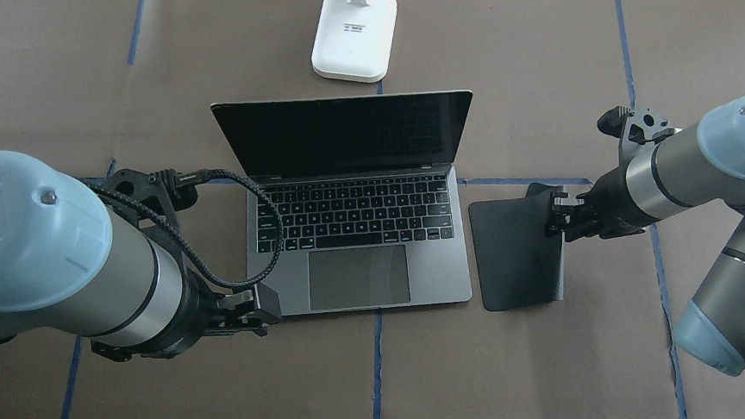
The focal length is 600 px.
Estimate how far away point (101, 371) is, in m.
0.794
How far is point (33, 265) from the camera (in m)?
0.277
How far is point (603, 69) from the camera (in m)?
0.976
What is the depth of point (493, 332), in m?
0.820
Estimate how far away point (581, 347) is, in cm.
81.6
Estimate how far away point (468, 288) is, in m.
0.830
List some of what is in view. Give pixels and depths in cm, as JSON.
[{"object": "grey laptop", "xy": [375, 183], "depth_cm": 88.9}]
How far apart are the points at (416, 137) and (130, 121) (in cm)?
44.1
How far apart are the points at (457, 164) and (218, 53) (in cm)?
43.1
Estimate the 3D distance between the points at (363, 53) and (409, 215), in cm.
28.2
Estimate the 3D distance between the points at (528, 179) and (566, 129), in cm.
11.2
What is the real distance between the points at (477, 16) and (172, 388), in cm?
75.1
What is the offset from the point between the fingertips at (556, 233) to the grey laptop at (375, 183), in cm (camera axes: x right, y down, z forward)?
-25.0, -7.6, 6.4
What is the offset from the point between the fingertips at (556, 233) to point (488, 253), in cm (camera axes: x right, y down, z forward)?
-8.8, 2.8, 3.0
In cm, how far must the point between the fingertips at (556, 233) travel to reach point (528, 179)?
11.2
